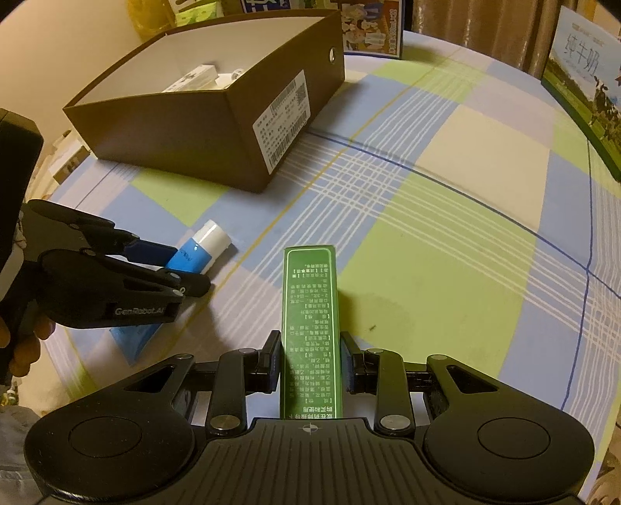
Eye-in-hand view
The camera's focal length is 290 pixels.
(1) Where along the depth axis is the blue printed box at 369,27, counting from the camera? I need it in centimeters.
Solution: ~34.6 centimeters
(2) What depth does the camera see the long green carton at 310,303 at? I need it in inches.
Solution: ~5.4 inches
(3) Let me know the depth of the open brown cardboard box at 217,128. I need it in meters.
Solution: ~0.207 meters
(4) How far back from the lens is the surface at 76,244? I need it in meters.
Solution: ~0.127 meters
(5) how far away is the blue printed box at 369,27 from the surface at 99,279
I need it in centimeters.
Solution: ~50.2 centimeters
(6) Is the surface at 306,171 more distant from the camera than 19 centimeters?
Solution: Yes
